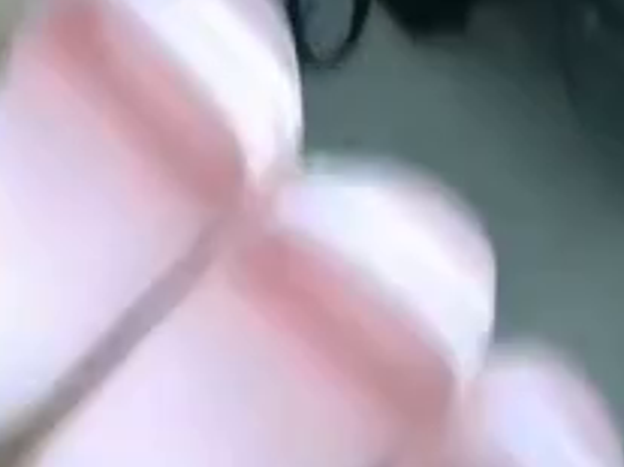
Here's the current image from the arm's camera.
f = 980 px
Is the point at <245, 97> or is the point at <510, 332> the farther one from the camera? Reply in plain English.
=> The point at <510, 332>, it's more distant.
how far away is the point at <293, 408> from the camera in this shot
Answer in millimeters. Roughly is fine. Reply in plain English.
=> About 311 millimeters.
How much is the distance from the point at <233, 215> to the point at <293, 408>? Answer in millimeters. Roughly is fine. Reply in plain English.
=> 68 millimeters or so.
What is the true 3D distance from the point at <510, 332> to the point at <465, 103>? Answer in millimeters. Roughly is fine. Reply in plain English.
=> Around 620 millimeters, point to point.
